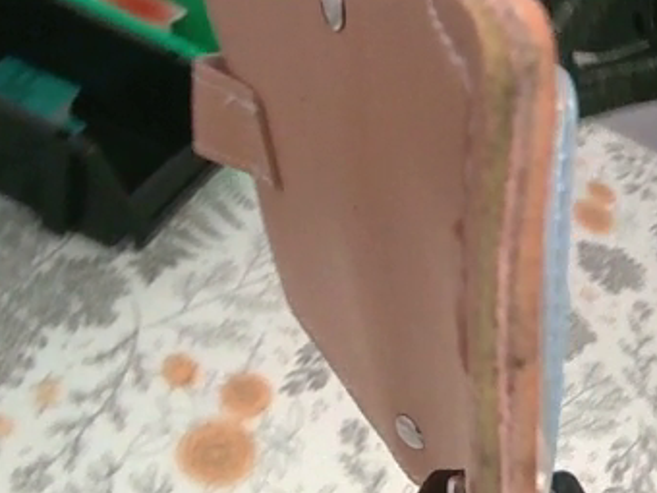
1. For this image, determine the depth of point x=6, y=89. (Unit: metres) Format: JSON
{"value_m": 0.59}
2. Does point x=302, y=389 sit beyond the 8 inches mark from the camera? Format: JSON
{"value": true}
